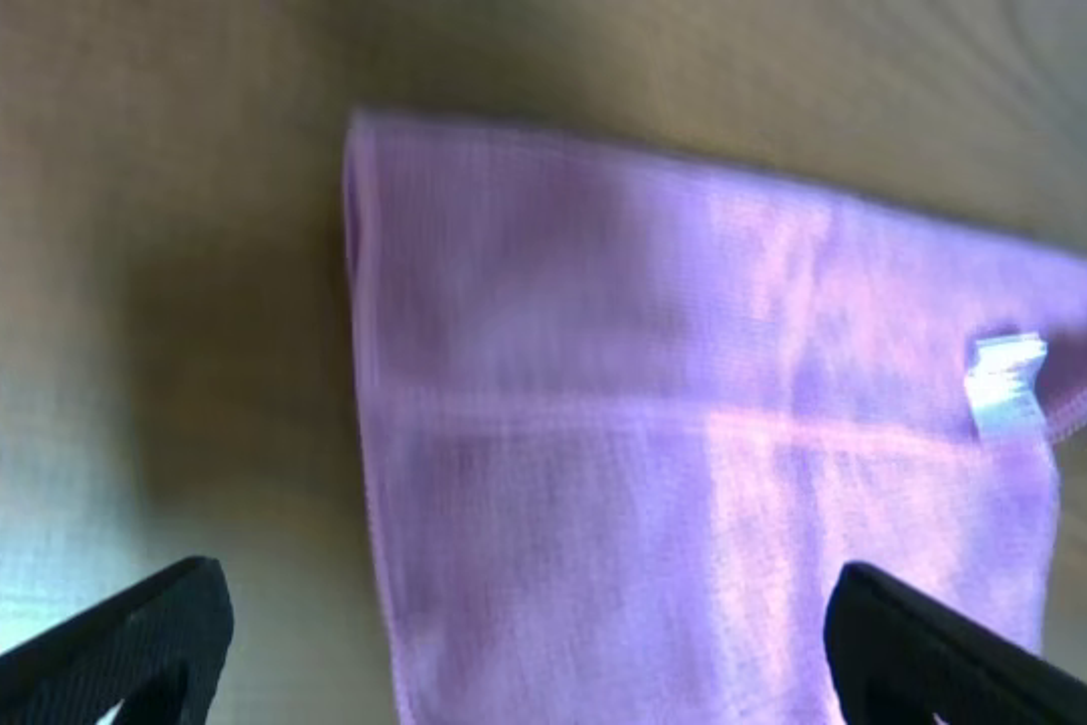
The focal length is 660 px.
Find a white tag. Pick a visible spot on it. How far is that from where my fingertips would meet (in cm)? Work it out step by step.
Where the fingertips would meet: at (515, 595), depth ≈ 9.5 cm
White tag: at (1007, 355), depth ≈ 27.8 cm
Forward = object depth - fingertip depth = 27.8 - 9.5 = 18.3 cm
Right of the fingertips ≈ 21.0 cm
Down from the fingertips ≈ -3.8 cm
Distance = sqrt(forward^2 + right^2 + down^2) = sqrt(18.3^2 + 21.0^2 + (-3.8)^2) = 28.1 cm
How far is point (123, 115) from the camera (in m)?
0.139
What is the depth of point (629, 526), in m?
0.197
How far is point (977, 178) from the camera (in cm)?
26.9
